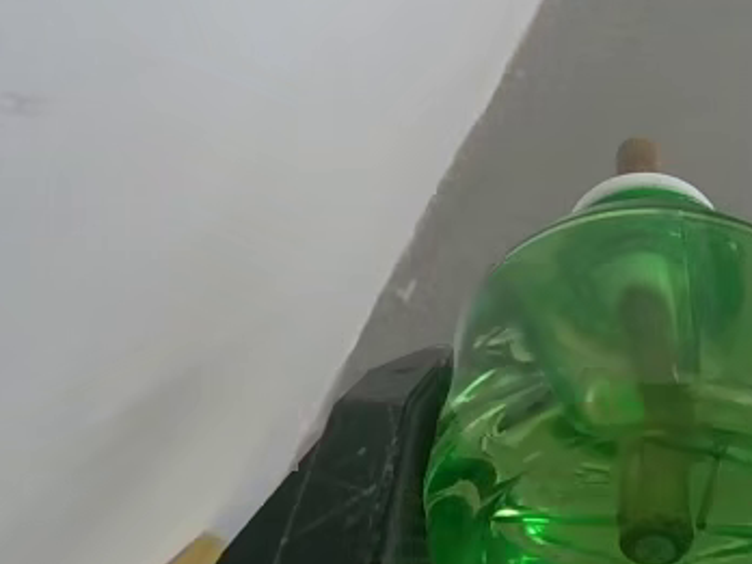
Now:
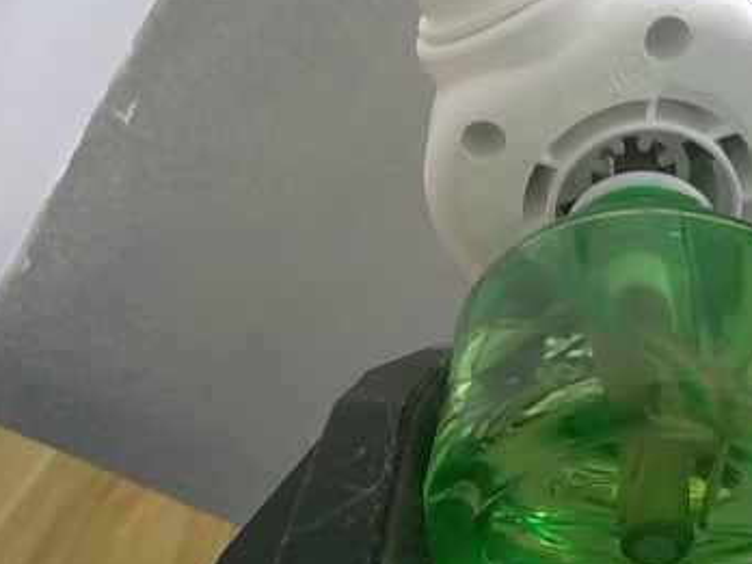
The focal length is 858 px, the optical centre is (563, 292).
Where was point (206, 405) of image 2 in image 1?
hidden
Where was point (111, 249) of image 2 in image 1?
hidden
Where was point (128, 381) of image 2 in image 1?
hidden
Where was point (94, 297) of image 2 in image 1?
hidden
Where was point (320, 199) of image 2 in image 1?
hidden
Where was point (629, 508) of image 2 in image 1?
on the gripper
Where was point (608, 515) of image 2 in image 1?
on the gripper
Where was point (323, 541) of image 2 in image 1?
on the gripper
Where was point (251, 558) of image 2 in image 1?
on the gripper
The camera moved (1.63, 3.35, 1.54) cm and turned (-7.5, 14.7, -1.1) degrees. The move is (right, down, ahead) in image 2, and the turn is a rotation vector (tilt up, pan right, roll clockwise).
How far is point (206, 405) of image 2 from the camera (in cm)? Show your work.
Same point in image 1: hidden, so can't triangulate
Depth by eye ≈ 62.8 cm
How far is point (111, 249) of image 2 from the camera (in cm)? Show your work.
Same point in image 1: hidden, so can't triangulate
Depth by eye ≈ 57.8 cm
